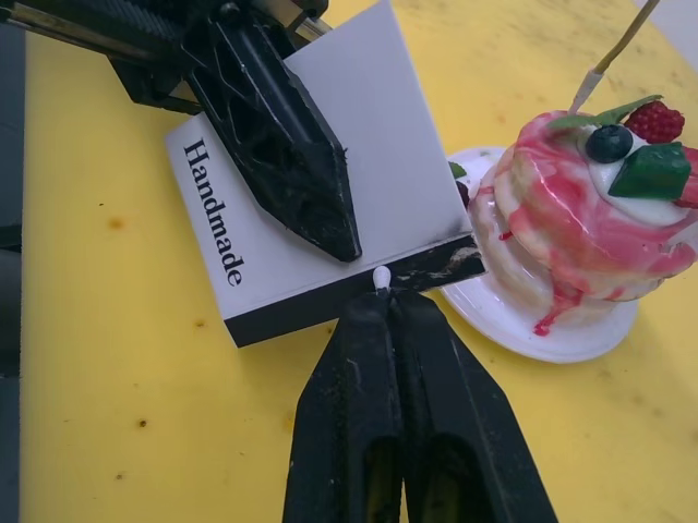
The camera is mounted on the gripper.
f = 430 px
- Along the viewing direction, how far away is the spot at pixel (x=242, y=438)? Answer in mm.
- 154 mm, roughly.
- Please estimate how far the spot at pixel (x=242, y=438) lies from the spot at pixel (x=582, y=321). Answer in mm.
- roughly 153 mm
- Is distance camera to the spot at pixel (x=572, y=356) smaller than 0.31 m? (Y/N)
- Y.
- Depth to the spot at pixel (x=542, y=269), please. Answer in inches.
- I'd say 7.0 in.
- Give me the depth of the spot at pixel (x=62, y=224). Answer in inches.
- Somewhere near 6.7 in.
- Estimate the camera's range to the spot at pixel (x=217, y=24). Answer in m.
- The depth is 0.111 m.
